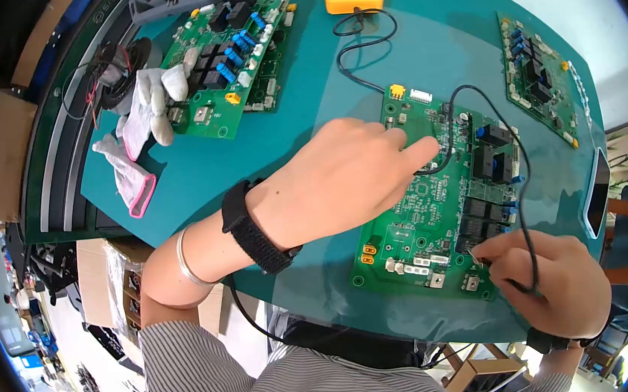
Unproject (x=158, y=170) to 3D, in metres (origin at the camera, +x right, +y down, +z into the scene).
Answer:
(-0.201, -0.033, 0.248)

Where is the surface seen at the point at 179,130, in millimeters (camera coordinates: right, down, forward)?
(-147, -71, 213)

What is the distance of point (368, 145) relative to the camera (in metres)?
0.149

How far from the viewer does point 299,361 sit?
25.2 cm

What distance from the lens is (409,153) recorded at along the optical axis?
0.156 m

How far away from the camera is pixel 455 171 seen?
0.654 ft

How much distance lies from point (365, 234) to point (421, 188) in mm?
70

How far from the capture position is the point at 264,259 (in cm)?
14.7

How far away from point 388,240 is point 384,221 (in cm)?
1.9

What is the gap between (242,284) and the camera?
227 millimetres

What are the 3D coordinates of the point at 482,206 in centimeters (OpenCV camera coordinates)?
(16.3, 1.0, 18.0)

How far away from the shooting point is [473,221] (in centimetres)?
18.1

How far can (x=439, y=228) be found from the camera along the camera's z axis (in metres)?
0.199

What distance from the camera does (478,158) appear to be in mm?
188

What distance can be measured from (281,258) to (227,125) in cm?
13.0
